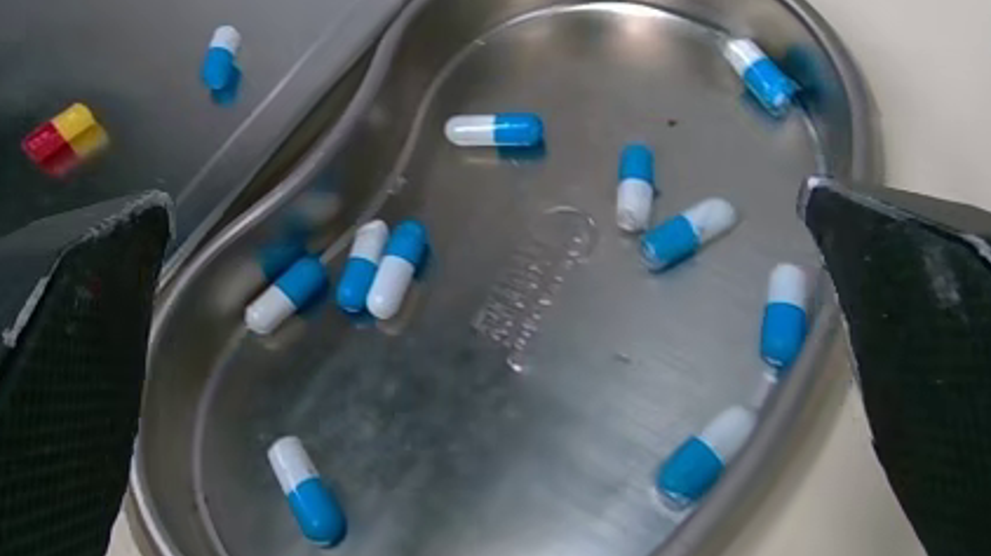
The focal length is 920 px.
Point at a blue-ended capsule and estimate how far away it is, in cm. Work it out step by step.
Pixel: (513, 130)
Opposite edges: (445, 130), (543, 130)
Apparent span = 543 - 445 = 98 px
Physical span ≈ 2.3 cm
Depth = focal length × physical span / apparent span = 920 × 2.3 / 98 = 21.6 cm
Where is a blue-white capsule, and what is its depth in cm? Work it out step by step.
Pixel: (700, 224)
Opposite edges: (644, 259), (733, 207)
Apparent span = √((733 - 644)² + (259 - 207)²) = 103 px
Physical span ≈ 2.1 cm
Depth = focal length × physical span / apparent span = 920 × 2.1 / 103 = 18.8 cm
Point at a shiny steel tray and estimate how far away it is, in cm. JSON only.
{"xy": [487, 430], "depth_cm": 17.5}
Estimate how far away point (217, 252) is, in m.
0.192
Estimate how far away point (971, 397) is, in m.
0.073
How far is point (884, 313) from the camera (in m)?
0.087
